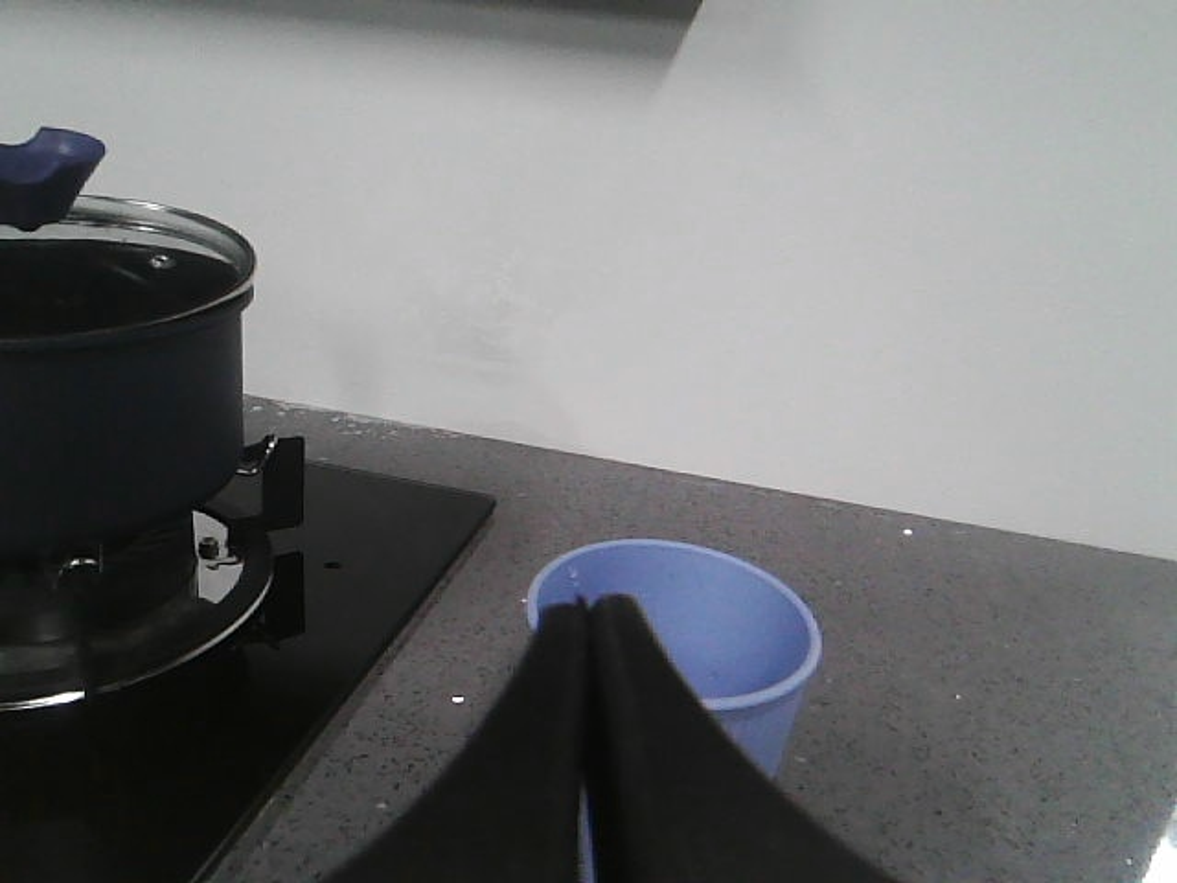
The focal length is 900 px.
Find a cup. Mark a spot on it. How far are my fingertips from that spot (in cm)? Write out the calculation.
Where the fingertips would meet: pixel (601, 666), depth ≈ 11.7 cm
Cup: pixel (719, 644), depth ≈ 28.5 cm
Forward = object depth - fingertip depth = 28.5 - 11.7 = 16.8 cm
Right of the fingertips ≈ 3.9 cm
Down from the fingertips ≈ 3.8 cm
Straight-line distance = √(forward² + right² + down²) = √(16.8² + 3.9² + 3.8²) = 17.7 cm
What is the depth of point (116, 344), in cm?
31.1
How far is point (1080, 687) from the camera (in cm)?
42.3
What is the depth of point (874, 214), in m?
0.538
